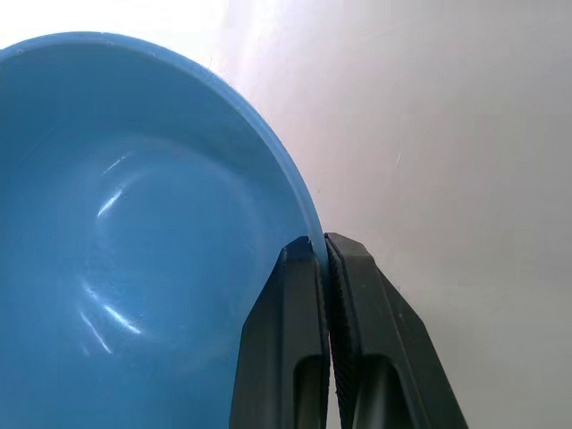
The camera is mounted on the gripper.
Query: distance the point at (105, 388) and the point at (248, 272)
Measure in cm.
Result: around 8 cm
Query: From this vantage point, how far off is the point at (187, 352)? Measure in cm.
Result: around 14 cm
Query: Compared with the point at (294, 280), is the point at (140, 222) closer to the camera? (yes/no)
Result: no
